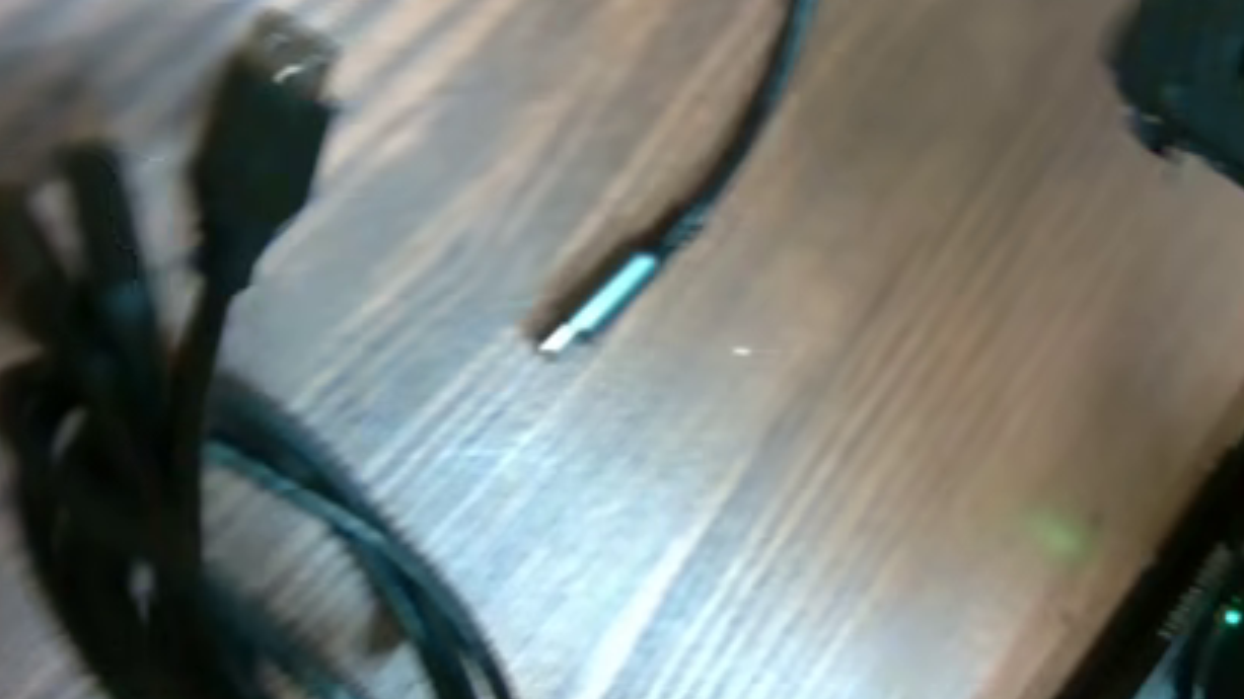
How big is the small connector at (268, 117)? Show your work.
True size ≈ 4.3 cm
Endpoints: (221, 285), (296, 22)
Apparent size = √((296 − 221)² + (285 − 22)²) = 273 px
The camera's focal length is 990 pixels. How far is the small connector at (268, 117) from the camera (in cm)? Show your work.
Distance from the camera = focal length × true size / apparent size = 990 × 4.3 / 273 = 15.6 cm
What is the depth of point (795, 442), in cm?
25.2
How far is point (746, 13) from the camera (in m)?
0.203
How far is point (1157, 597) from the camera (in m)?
0.379
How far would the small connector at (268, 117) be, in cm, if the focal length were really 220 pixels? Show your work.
Distance from the camera = focal length × true size / apparent size = 220 × 4.3 / 273 = 3.5 cm
